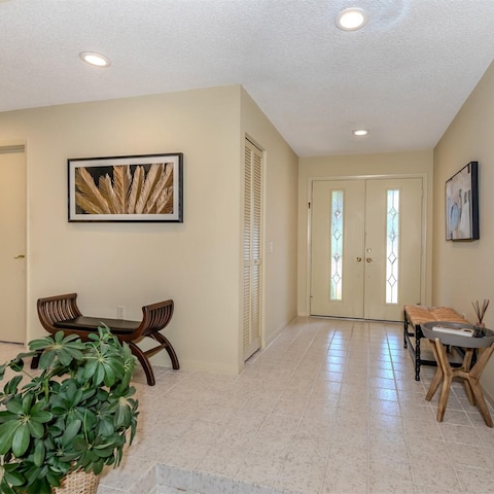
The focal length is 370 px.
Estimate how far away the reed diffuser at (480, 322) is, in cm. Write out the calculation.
Edge pixels: (483, 299), (482, 337)
Physical size ≈ 25.7 cm
Size in the image = √((483 - 482)² + (337 - 299)²) = 38 px
Depth = focal length · physical size / size in the image = 370 · 25.7 / 38 = 250.2 cm
